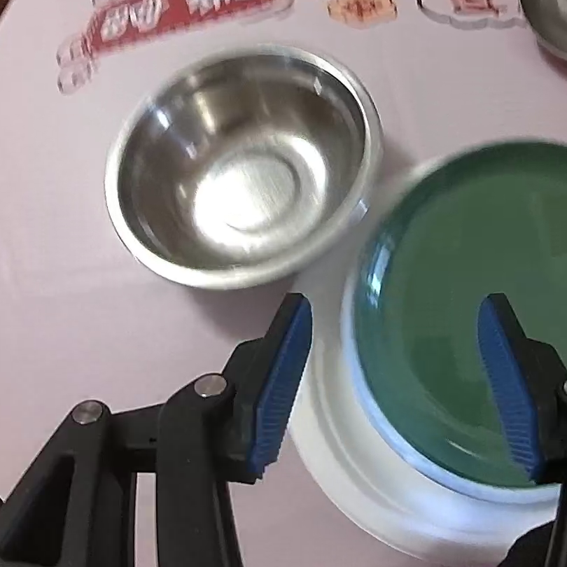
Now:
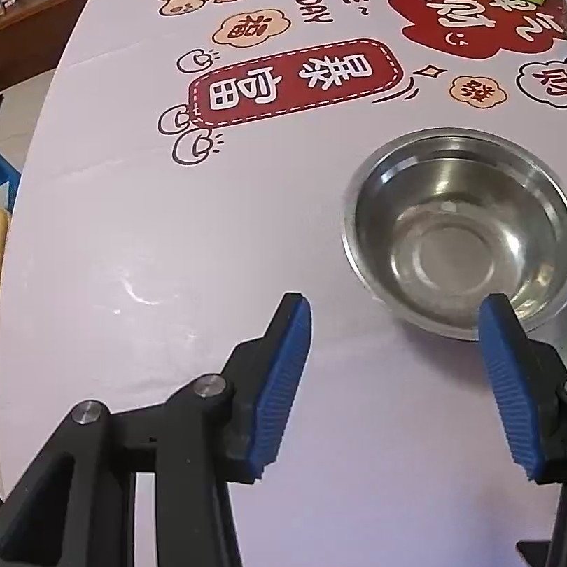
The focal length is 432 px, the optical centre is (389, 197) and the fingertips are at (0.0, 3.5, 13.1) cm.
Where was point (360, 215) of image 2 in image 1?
[132, 151]
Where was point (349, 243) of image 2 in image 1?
[110, 185]
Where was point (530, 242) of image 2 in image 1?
[339, 177]
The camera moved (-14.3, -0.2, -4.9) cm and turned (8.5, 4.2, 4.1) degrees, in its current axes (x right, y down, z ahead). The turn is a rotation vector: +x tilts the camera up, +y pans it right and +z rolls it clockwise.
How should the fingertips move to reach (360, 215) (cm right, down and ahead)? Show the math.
Match in image 1: (132, 151)
Lens distortion: too large to triangulate
Estimated depth ≈ 25.5 cm
Right of the camera = (x - centre x) × depth / focal length = (360 - 389) × 25.5 / 432 = -1.7 cm
Down from the camera = (y - centre y) × depth / focal length = (215 - 197) × 25.5 / 432 = 1.1 cm
From the fingertips = (right, down, depth) - fingertips = (-1.7, 1.1, 25.5) - (0.0, 3.5, 13.1) = (-1.7, -2.4, 12.4) cm
Between the fingers? no
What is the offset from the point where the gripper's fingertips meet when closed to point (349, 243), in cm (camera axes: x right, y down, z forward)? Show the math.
Match in image 1: (110, 185)
Lens distortion: too large to triangulate
Estimated depth ≈ 23.7 cm
Right of the camera = (x - centre x) × depth / focal length = (349 - 389) × 23.7 / 432 = -2.2 cm
Down from the camera = (y - centre y) × depth / focal length = (243 - 197) × 23.7 / 432 = 2.5 cm
From the fingertips = (right, down, depth) - fingertips = (-2.2, 2.5, 23.7) - (0.0, 3.5, 13.1) = (-2.2, -1.0, 10.6) cm
Between the fingers? no
